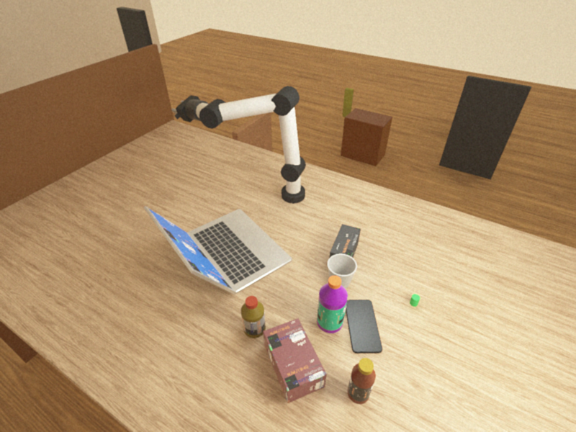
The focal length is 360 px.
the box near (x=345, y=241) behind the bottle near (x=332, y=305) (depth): 23.8 centimetres
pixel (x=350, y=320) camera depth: 94.6 centimetres
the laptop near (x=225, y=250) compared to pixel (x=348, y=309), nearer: pixel (x=348, y=309)
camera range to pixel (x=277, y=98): 109.1 centimetres
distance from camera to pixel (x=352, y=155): 288.6 centimetres
